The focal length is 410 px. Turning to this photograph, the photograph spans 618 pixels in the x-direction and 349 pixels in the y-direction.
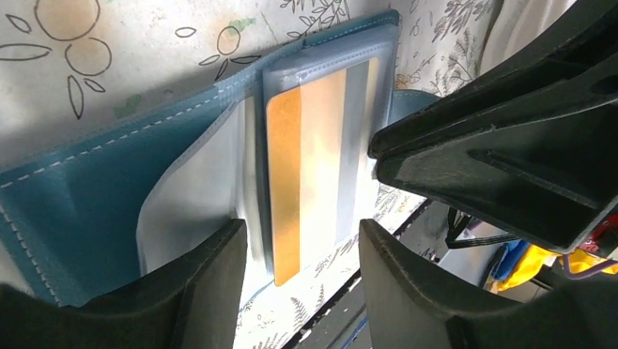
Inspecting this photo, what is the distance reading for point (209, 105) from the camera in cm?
11.5

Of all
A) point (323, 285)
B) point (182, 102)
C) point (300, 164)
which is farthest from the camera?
point (323, 285)

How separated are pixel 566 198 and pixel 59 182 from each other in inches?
6.53

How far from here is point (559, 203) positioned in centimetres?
15.4

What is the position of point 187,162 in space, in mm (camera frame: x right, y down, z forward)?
(-33, -3, 111)

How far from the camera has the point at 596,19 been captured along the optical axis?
0.14 metres

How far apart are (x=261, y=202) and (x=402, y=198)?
0.503 ft

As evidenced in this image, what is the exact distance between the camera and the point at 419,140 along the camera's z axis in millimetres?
148

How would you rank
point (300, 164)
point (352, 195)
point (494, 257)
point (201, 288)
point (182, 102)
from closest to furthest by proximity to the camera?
1. point (201, 288)
2. point (182, 102)
3. point (300, 164)
4. point (352, 195)
5. point (494, 257)

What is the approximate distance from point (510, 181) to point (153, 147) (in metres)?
0.13

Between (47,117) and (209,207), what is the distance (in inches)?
2.04

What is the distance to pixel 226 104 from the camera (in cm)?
11.9

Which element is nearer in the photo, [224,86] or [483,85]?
[224,86]

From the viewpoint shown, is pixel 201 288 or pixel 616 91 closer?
pixel 201 288

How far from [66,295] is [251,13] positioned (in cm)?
9.2

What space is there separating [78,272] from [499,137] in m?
0.14

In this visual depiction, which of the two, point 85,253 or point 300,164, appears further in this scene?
point 300,164

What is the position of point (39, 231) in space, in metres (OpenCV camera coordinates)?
(-0.063, 0.013, 0.093)

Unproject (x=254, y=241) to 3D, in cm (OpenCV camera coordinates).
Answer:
(-2.1, 2.6, 15.8)

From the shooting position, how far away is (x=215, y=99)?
11.6 cm

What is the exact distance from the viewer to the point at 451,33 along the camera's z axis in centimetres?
22.8

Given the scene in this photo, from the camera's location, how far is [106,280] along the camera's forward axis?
0.364ft

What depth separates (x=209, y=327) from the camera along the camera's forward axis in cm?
9.1
